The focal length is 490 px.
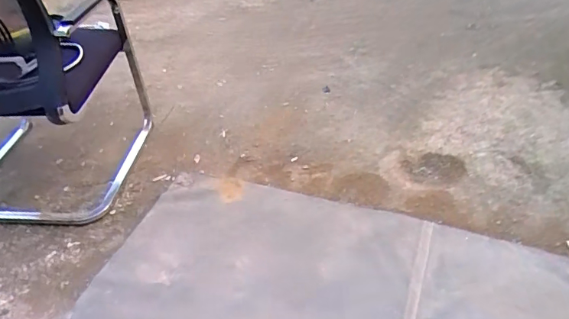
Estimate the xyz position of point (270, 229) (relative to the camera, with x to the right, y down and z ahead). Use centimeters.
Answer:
(-4.6, 20.2, 146.1)

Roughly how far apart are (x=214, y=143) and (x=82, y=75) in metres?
0.534

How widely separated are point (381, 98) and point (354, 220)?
59.2 centimetres

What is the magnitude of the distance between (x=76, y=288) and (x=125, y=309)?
0.217 meters

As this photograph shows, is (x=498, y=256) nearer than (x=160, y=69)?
Yes

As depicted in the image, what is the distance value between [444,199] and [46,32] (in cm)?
128.2

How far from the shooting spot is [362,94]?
6.232ft

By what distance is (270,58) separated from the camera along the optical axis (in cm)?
226.1

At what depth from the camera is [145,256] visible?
141.4cm

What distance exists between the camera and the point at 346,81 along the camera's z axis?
1.959 metres

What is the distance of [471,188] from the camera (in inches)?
60.66

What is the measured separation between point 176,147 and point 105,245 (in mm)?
491

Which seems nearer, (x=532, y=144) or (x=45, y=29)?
(x=45, y=29)

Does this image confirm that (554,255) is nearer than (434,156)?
Yes

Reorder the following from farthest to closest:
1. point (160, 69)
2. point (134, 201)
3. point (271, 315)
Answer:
point (160, 69) > point (134, 201) > point (271, 315)

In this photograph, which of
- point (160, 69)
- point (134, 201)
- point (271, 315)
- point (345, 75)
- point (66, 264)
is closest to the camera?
point (271, 315)

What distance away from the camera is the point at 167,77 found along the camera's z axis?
2.259 meters

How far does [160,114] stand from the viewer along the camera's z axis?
2070 millimetres

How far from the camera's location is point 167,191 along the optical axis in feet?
5.267

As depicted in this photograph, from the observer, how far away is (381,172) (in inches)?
62.81

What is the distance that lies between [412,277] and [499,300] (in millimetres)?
201

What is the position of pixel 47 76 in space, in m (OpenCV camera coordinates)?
(-0.722, -0.251, 1.408)

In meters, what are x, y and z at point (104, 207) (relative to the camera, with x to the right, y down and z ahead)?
(-0.583, 0.155, 1.550)
